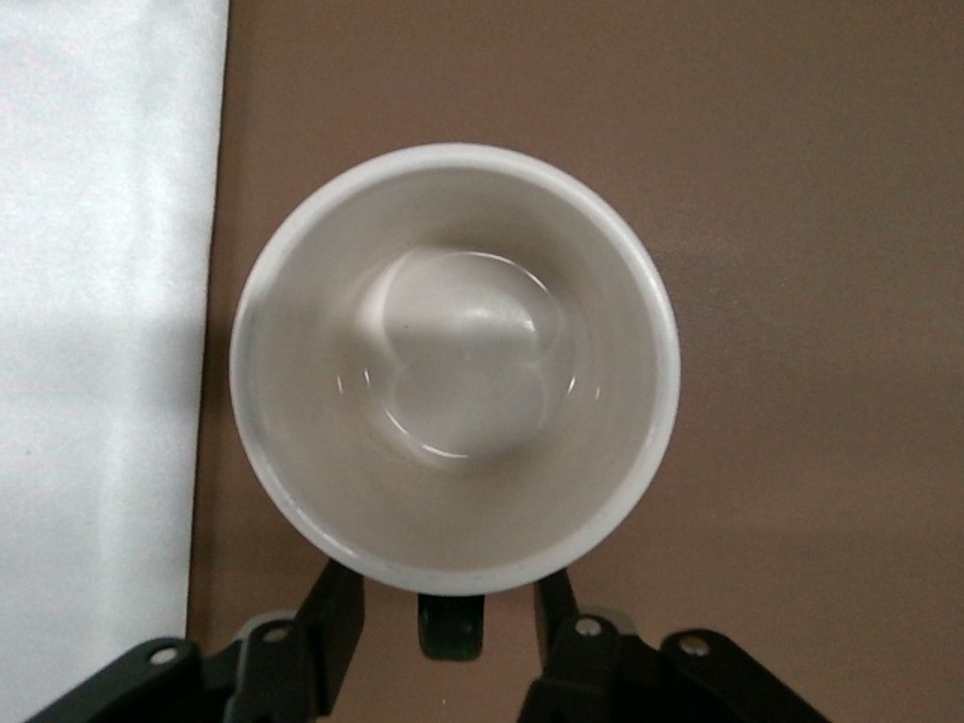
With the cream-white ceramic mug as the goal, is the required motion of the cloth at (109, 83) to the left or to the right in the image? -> right
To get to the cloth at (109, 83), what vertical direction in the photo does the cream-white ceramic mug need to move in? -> up
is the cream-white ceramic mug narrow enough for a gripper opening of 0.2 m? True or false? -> true
